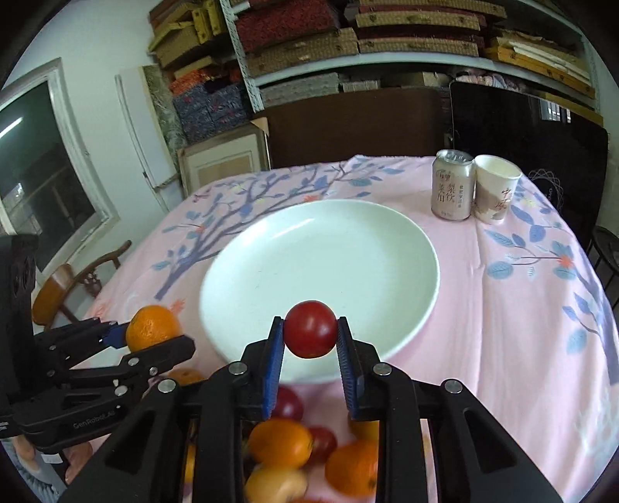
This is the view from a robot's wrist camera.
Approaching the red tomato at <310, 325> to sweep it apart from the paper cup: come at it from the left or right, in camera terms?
right
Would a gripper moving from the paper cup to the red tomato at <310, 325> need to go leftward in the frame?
yes
